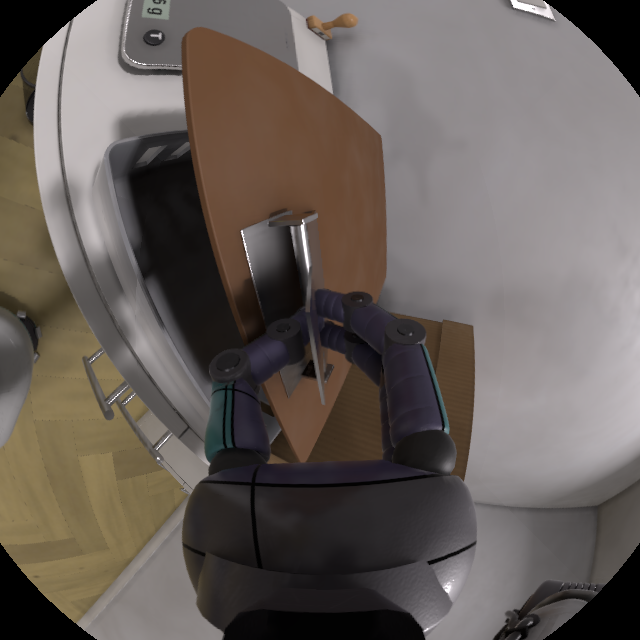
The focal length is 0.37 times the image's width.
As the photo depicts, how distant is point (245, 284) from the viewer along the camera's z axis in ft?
0.239

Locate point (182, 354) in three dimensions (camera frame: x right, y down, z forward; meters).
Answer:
(-0.115, 0.029, 0.172)

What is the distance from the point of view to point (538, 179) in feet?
0.686

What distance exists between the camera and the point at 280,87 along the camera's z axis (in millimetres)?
62

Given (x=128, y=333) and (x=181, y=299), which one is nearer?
(x=128, y=333)

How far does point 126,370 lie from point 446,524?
0.196m

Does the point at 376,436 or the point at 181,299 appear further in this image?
the point at 376,436

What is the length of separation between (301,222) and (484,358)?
54.0 cm

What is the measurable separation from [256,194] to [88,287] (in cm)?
13.2

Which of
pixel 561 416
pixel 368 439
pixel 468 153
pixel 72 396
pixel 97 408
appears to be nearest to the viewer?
pixel 368 439

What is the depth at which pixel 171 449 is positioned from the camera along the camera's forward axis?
2.203 ft

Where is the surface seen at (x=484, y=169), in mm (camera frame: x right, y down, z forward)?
(263, -240, 255)

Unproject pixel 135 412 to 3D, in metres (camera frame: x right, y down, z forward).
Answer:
(-0.819, 0.410, 0.760)

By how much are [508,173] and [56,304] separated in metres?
1.215

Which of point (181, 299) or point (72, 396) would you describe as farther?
point (72, 396)

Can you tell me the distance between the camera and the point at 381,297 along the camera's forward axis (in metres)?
0.492

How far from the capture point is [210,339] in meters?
0.198

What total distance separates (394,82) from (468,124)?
139mm

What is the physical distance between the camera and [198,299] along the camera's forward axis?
0.179 meters

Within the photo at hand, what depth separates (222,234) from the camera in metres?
0.060

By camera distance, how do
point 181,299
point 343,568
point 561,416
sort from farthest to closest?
point 561,416
point 181,299
point 343,568

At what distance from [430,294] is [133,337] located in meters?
0.469

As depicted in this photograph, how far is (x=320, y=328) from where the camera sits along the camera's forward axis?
89mm
